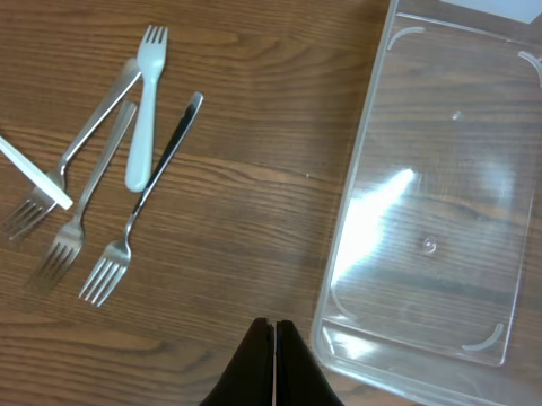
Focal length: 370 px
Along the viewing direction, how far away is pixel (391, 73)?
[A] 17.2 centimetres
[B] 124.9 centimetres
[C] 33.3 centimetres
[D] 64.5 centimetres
[C]
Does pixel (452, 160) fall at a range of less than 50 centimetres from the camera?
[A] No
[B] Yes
[B]
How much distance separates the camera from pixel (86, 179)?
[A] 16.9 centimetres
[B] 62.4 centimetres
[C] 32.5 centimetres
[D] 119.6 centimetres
[C]
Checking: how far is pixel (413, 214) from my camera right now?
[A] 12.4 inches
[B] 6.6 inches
[A]
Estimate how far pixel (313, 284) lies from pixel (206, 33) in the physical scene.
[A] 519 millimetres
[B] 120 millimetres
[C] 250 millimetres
[C]
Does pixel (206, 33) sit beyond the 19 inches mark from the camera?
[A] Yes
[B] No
[B]
